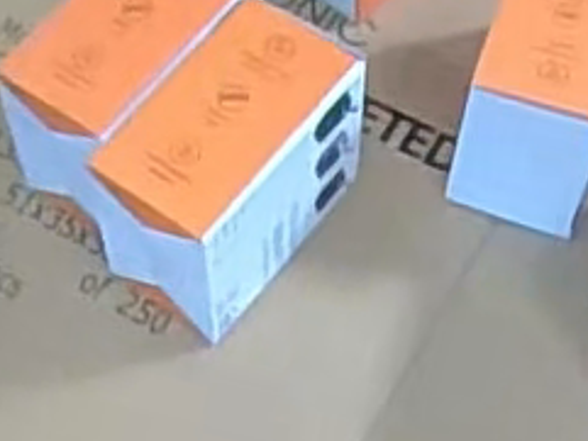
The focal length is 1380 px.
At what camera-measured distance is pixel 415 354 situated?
25.04 inches

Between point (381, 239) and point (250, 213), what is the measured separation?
106mm

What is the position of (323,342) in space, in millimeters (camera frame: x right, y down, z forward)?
(13, 56, 636)

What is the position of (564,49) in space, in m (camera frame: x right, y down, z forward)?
(0.116, -0.073, 0.587)

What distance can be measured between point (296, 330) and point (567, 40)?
0.590 feet

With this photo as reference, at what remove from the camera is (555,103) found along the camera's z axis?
0.574m

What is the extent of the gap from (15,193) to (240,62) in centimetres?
15.4

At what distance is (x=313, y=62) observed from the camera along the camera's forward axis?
0.578 metres

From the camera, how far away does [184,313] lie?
62.5 centimetres

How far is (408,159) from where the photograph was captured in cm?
68.2

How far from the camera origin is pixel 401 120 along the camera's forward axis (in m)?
0.696

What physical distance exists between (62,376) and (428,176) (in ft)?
0.655

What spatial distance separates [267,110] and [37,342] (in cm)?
16.2

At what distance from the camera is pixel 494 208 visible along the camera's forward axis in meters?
0.648

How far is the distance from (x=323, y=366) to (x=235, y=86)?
0.138 m

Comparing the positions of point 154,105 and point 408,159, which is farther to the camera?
point 408,159

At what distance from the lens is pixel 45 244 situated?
2.166ft

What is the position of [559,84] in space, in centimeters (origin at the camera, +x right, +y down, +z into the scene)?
(11.2, -5.7, 57.6)

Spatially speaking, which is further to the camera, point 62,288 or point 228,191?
point 62,288

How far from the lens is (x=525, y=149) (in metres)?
0.609
